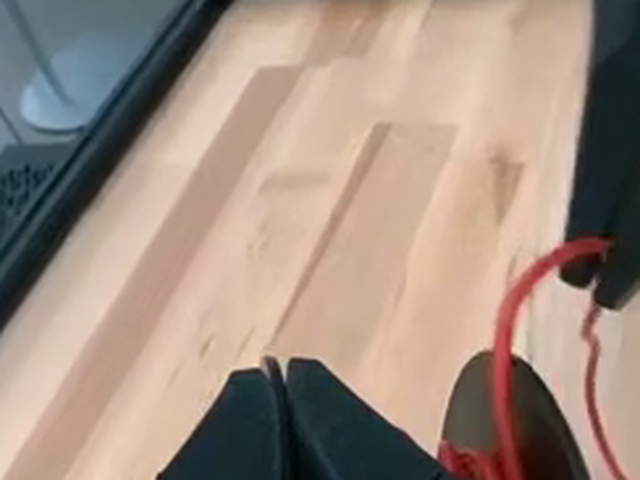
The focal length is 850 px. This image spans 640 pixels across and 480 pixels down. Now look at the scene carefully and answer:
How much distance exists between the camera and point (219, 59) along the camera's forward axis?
52.0 centimetres

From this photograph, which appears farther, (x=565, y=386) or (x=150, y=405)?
(x=150, y=405)

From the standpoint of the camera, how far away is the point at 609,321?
1.077 ft

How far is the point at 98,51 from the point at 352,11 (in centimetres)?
165.2

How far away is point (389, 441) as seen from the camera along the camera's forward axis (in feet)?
0.273

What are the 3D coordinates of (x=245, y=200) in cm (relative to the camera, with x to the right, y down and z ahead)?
(-3.9, -1.9, 42.4)

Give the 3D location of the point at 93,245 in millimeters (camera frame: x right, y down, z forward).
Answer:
(-118, 3, 428)

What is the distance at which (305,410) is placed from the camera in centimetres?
9.0

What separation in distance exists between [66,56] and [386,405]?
75.73 inches

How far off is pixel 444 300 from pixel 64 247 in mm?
200

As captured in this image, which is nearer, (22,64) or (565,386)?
(565,386)

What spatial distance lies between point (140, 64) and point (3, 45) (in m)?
1.953

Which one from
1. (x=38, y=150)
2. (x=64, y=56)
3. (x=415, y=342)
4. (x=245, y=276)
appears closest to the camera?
(x=415, y=342)

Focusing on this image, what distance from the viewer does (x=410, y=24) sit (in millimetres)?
495

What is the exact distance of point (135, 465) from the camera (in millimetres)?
328

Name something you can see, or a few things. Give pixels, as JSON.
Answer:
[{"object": "spool", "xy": [510, 455]}]

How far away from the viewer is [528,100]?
42.5 cm

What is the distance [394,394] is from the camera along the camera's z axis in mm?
326
